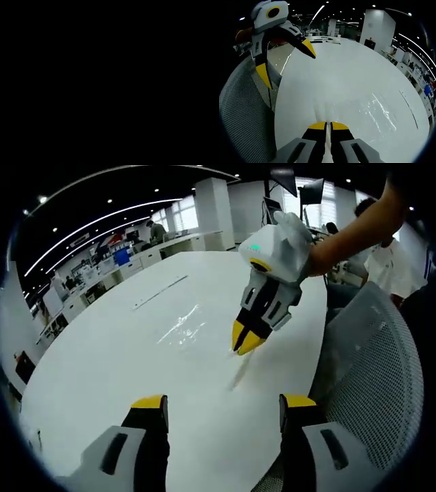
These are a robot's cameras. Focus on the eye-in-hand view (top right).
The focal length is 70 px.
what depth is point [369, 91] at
9.3 in
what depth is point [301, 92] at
8.2 in
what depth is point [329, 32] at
156.9 in
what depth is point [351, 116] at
6.6 in
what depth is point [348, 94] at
8.6 in
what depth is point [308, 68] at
11.8 in
